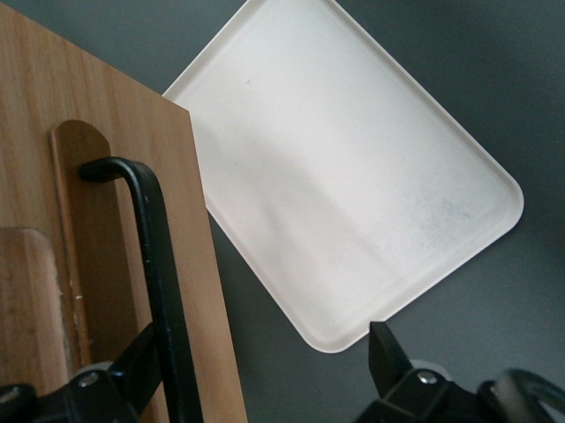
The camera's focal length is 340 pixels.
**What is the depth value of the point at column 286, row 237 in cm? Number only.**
39.6

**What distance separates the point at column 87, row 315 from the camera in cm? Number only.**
13.3

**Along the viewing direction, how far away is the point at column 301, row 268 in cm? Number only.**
39.0

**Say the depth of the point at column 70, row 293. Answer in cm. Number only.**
13.1

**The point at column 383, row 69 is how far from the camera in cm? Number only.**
36.3

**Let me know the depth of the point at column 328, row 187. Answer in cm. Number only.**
38.1

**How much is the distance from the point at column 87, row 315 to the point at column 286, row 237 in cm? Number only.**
27.5

